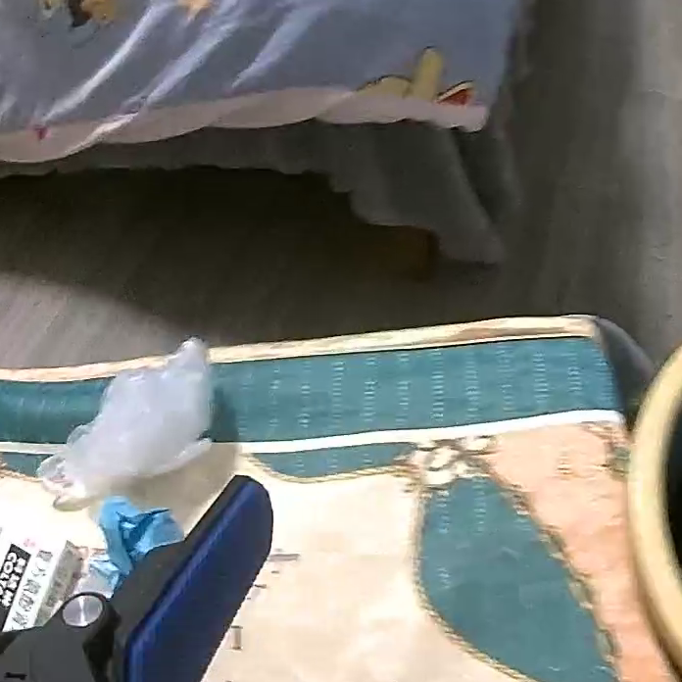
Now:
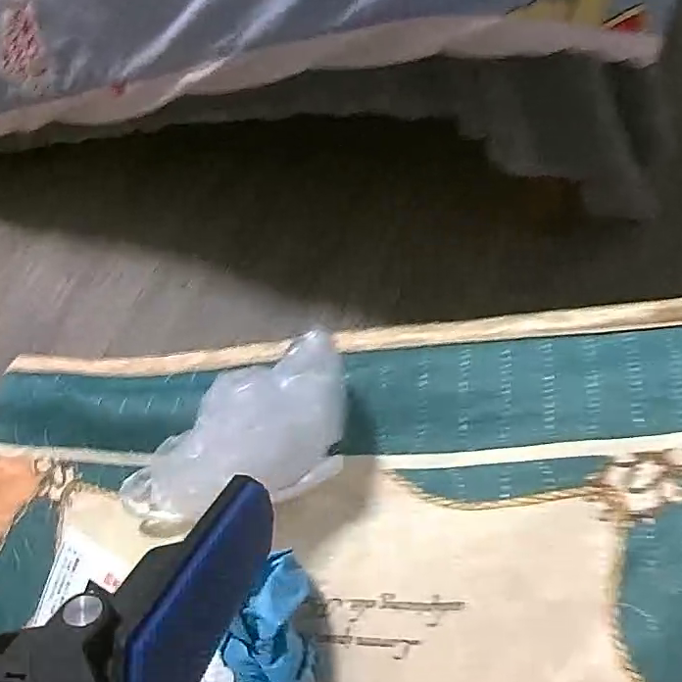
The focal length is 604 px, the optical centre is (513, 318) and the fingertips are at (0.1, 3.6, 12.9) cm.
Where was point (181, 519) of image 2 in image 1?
[88, 495]
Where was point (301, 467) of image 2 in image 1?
[176, 447]
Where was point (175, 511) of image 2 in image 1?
[83, 487]
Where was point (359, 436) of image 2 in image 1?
[224, 428]
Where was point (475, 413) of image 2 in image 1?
[313, 409]
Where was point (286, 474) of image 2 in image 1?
[165, 452]
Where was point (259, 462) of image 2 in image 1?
[143, 442]
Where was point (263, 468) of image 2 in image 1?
[146, 446]
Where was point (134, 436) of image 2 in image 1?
[50, 430]
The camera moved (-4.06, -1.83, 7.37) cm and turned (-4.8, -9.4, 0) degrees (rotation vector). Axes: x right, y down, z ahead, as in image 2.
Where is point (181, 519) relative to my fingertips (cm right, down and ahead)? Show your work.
In image 1: (88, 495)
Lens distortion: too large to triangulate
Depth by eye: about 23.1 cm
Right of the camera: about -14.9 cm
Down from the camera: about 9.0 cm
Offset = (right, down, depth) - fingertips = (-14.9, 9.0, 23.1) - (0.1, 3.6, 12.9) = (-15.0, 5.4, 10.2) cm
Between the fingers? no
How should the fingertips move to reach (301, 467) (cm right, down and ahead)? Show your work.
In image 1: (176, 447)
Lens distortion: too large to triangulate
Depth by eye: about 23.0 cm
Right of the camera: about -8.6 cm
Down from the camera: about 6.1 cm
Offset = (right, down, depth) - fingertips = (-8.6, 6.1, 23.0) - (0.1, 3.6, 12.9) = (-8.7, 2.5, 10.1) cm
Between the fingers? no
